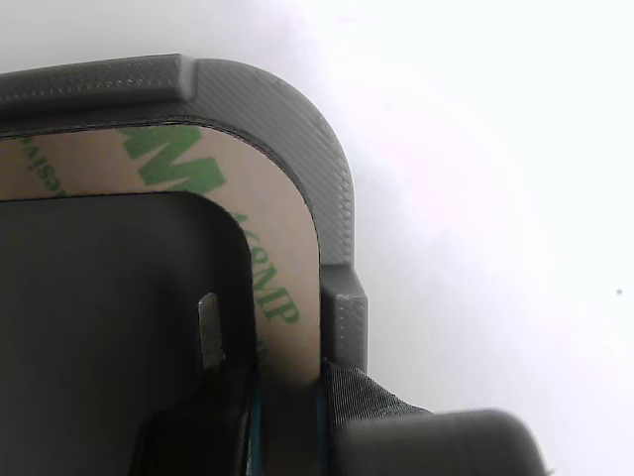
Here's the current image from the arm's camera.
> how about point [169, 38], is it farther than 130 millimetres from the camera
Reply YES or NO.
YES
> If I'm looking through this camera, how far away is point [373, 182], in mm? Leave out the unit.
193
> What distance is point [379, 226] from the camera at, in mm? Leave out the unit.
196
